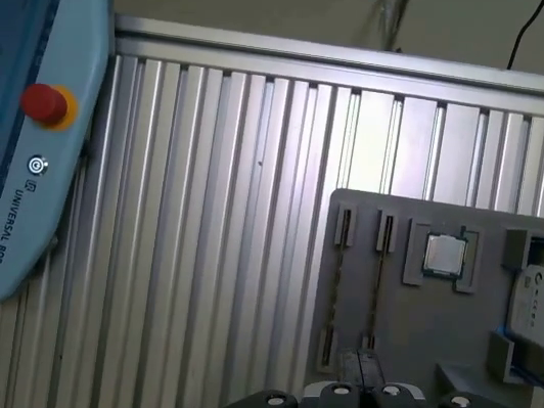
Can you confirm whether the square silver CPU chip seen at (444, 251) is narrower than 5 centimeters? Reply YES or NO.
YES
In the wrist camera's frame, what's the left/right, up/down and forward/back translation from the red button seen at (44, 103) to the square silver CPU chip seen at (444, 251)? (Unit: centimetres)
right: 32.1 centimeters; down: 11.6 centimeters; forward: 3.7 centimeters
